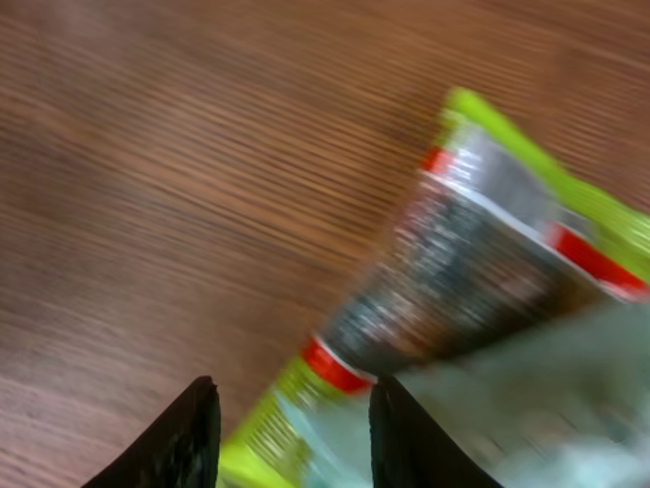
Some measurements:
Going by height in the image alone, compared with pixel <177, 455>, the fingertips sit higher.
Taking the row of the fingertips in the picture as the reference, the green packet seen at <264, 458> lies below it.
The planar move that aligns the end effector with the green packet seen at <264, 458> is 1 centimetre to the left and 8 centimetres down.
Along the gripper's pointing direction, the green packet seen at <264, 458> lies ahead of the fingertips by 5 centimetres.
